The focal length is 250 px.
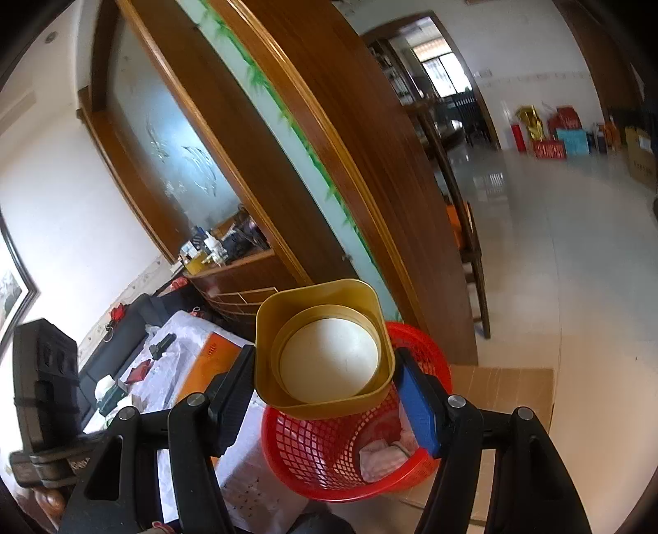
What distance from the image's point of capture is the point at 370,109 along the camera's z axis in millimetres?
339

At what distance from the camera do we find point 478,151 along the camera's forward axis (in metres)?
2.884

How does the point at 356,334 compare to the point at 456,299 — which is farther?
the point at 456,299

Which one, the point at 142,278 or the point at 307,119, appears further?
the point at 142,278

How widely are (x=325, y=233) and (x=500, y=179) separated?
2.537m

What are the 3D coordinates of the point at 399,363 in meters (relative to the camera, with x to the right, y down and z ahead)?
(0.034, 0.036, 0.107)

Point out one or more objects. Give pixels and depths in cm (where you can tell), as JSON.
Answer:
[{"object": "basket", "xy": [329, 460]}, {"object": "tub", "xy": [325, 345], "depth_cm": 13.5}]

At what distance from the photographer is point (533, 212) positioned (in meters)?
1.416

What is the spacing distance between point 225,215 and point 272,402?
932 mm

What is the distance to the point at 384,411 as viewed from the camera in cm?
38.4

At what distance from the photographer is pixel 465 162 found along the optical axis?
2791 mm

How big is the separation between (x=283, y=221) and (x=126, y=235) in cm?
185.3

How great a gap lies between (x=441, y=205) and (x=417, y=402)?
21.86 inches

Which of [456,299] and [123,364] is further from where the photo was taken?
[123,364]

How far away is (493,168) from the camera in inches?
89.84

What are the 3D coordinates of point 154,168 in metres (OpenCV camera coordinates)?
(-0.910, -0.617, 1.017)

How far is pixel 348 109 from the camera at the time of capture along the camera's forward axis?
300 mm

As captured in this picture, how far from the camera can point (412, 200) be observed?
1.379ft
